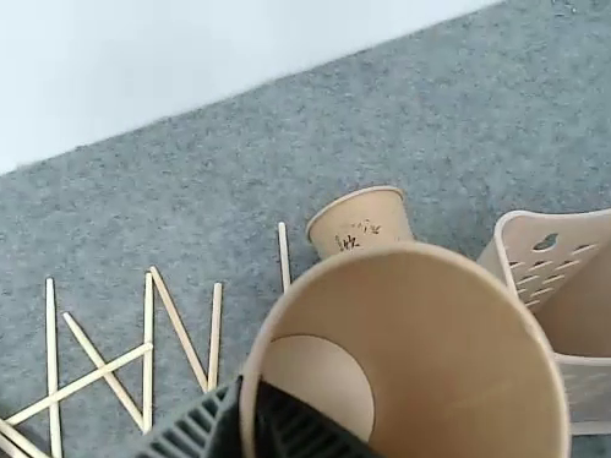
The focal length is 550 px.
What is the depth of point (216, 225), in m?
0.43
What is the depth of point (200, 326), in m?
0.39
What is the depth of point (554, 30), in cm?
56.3
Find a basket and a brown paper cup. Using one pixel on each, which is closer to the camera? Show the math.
Basket: pixel (566, 263), depth: about 29.7 cm
Brown paper cup: pixel (443, 361), depth: about 15.1 cm
Depths: 15.1 < 29.7
Answer: brown paper cup
